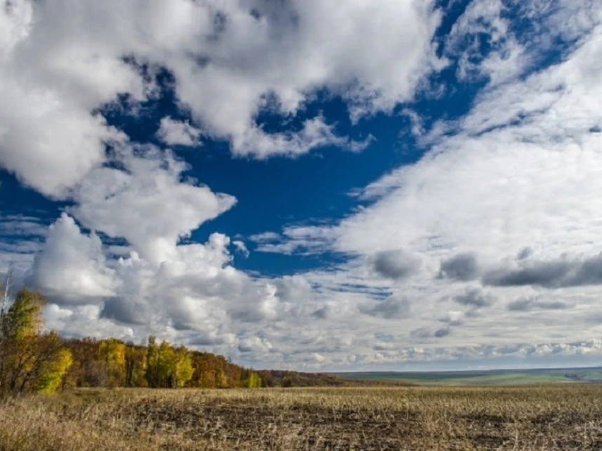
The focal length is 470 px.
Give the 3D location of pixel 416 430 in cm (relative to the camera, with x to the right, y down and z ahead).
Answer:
(526, 933, 2110)

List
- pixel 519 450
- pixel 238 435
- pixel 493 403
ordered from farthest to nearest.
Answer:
1. pixel 493 403
2. pixel 238 435
3. pixel 519 450

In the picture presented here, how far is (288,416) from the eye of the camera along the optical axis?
3047 cm

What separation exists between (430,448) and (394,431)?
23.8 feet

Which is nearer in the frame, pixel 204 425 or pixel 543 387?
pixel 204 425

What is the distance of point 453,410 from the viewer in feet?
110

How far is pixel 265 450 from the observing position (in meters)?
14.9

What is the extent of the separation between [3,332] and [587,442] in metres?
38.1

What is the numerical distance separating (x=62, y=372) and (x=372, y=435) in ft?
126

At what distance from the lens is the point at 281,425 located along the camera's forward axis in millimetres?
22709

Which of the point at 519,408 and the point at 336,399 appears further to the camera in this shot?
the point at 336,399

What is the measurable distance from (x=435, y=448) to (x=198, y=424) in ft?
48.8

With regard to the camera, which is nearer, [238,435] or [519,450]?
[519,450]

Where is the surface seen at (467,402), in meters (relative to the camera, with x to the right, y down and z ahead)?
(14.60, 15.54, 40.70)

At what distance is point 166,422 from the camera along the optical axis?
2515 centimetres

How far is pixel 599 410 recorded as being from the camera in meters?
33.1

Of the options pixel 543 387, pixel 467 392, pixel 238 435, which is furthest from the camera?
pixel 543 387

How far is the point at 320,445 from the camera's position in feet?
56.0

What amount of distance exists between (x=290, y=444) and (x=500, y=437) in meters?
9.81

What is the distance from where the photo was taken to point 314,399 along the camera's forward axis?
4471cm

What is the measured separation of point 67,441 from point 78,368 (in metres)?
78.0

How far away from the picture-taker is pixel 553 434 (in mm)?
21095

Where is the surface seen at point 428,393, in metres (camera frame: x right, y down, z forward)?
(16.56, 21.92, 60.57)
